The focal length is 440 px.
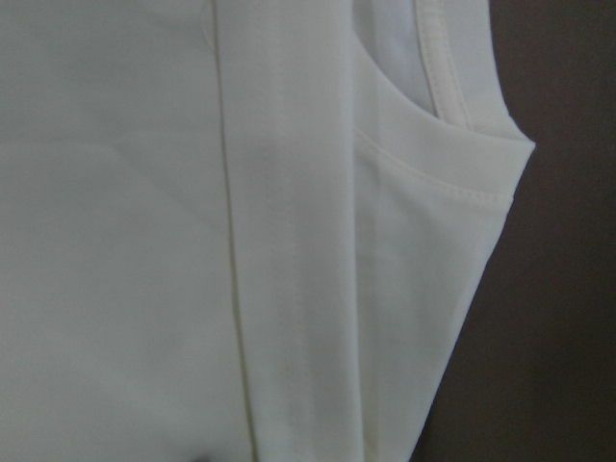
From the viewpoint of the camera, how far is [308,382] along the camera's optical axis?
0.154m

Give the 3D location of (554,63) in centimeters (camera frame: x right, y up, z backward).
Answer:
(9.4, 6.3, -16.9)

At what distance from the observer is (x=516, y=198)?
0.168 m

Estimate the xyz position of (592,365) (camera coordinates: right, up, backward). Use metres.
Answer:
(0.112, -0.054, -0.175)

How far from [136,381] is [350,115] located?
114mm

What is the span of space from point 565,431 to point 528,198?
0.093m

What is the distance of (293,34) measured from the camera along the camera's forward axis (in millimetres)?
150

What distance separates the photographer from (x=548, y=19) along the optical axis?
0.552ft

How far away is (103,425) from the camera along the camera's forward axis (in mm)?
143

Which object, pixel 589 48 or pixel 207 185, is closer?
pixel 207 185

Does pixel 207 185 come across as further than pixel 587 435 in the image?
No

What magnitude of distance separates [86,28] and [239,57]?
0.157 ft

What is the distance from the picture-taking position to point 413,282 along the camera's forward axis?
16.0 cm

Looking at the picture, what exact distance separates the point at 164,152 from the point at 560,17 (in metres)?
0.156

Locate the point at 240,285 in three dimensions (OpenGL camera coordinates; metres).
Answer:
(-0.023, -0.019, -0.150)

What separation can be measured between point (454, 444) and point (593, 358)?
0.215 ft

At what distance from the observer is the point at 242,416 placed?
0.151 m

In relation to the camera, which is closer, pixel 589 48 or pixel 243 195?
pixel 243 195

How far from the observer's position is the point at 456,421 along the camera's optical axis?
166 mm

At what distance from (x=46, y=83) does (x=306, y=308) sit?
110 mm

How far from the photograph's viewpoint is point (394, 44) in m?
0.157
